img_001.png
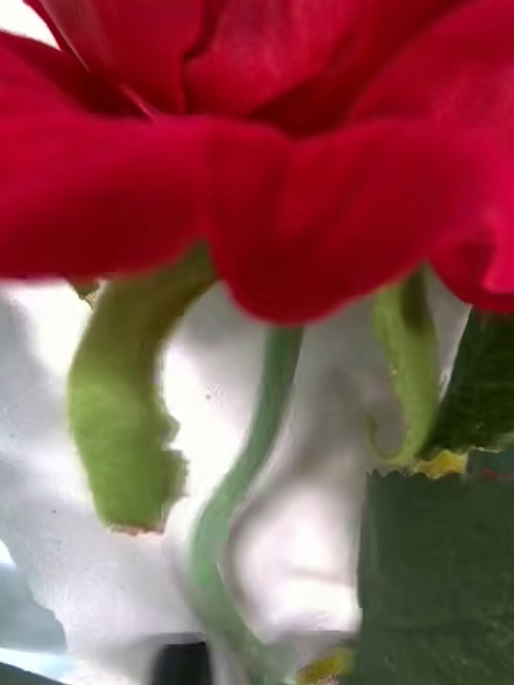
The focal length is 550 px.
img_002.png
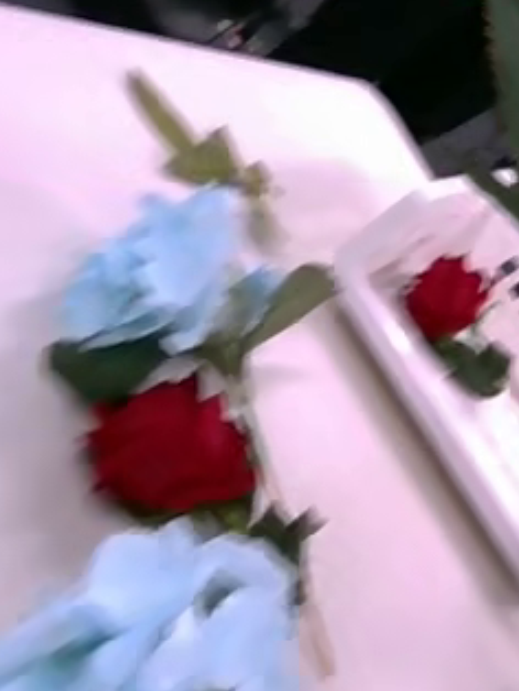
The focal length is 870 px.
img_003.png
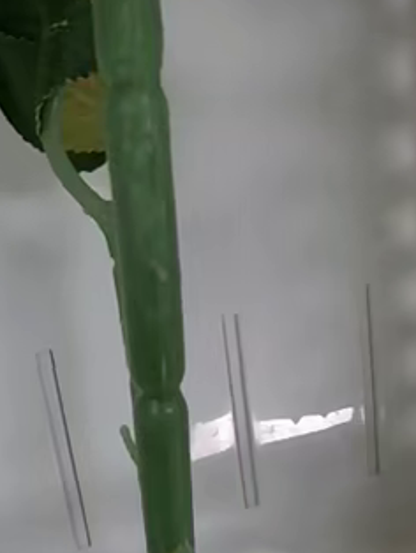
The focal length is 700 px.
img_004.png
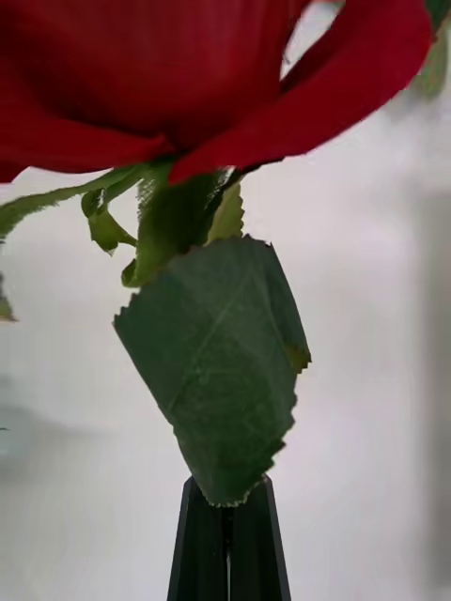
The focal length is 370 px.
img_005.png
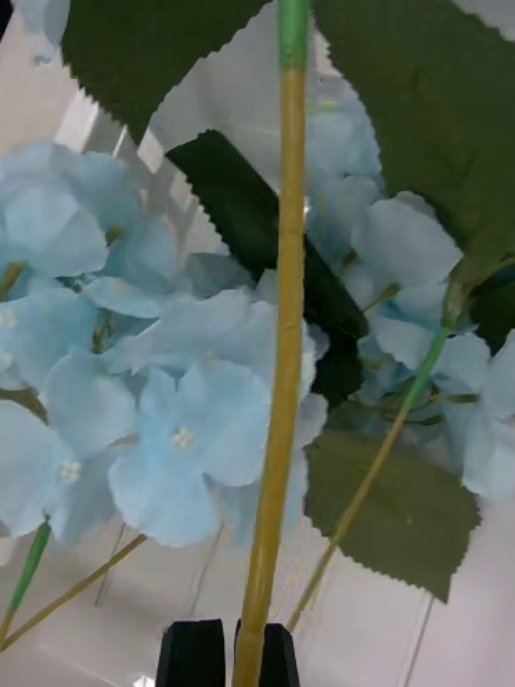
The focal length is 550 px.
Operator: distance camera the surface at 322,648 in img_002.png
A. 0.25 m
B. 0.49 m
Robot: B. 0.49 m
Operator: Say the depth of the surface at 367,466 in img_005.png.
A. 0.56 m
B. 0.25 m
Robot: B. 0.25 m
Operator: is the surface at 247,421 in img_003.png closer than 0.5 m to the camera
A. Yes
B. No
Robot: A. Yes
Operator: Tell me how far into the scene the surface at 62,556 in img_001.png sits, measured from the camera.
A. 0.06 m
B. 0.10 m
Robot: B. 0.10 m
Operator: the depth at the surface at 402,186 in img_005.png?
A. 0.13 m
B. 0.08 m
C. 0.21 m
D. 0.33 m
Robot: C. 0.21 m
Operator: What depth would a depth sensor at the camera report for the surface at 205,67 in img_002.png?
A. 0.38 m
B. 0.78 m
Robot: B. 0.78 m
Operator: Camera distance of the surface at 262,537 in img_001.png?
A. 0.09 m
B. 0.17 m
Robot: A. 0.09 m
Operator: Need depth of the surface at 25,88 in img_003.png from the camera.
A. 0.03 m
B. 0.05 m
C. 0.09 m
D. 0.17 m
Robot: D. 0.17 m
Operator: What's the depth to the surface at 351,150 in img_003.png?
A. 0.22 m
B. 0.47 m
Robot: A. 0.22 m
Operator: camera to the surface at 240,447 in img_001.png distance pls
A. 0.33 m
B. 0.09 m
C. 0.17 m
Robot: B. 0.09 m
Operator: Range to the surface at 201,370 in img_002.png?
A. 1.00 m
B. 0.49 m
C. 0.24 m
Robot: B. 0.49 m
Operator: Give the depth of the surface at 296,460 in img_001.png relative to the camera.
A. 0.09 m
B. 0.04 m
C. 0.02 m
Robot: A. 0.09 m
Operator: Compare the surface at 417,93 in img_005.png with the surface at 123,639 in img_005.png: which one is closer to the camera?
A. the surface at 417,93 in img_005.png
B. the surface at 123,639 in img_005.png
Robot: A. the surface at 417,93 in img_005.png
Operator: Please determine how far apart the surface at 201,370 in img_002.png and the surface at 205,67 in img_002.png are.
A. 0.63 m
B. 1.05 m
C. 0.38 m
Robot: C. 0.38 m
